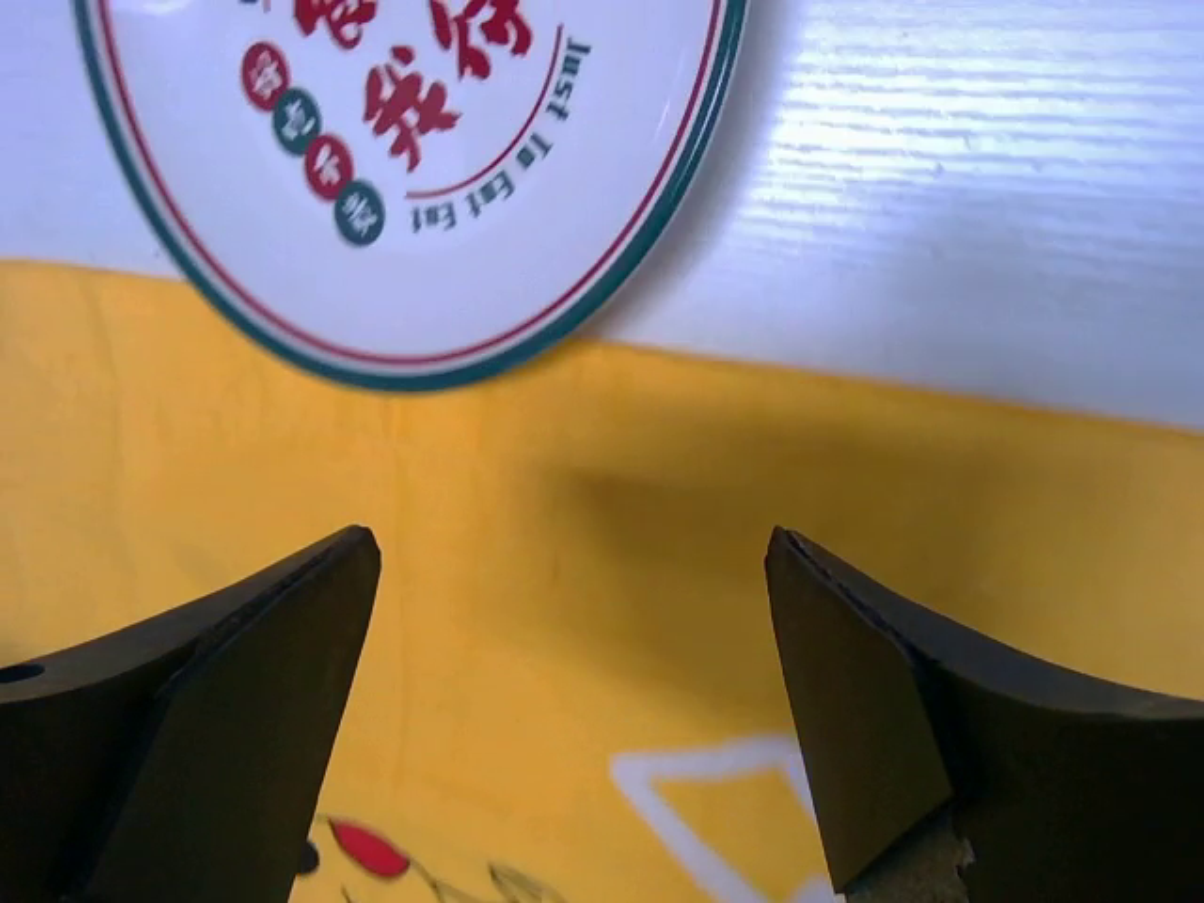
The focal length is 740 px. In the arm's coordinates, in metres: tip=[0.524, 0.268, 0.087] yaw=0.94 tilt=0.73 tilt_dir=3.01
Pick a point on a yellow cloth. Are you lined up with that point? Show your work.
Yellow cloth: at (570, 512)
Spot straight below the gripper: (663, 476)
Error right in the picture ~ -0.028 m
Error up in the picture ~ -0.014 m
Picture right, in the arm's axes = (cos(yaw), sin(yaw)) = (cos(0.94), sin(0.94)) = (0.590, 0.808)
Picture up, in the arm's axes = (-sin(yaw), cos(yaw)) = (-0.808, 0.590)
Move = error right * picture right + error up * picture up = -0.028 * (0.590, 0.808) + (-0.014) * (-0.808, 0.590) = (-0.005, -0.031) m
Goal = tip + move = (0.524, 0.268) + (-0.005, -0.031) = (0.519, 0.237) m
Distance to move = sqrt((-0.005)**2 + (-0.031)**2) = 0.031 m
Lined up (within 0.02 m)? 0.031 >= 0.02, so no
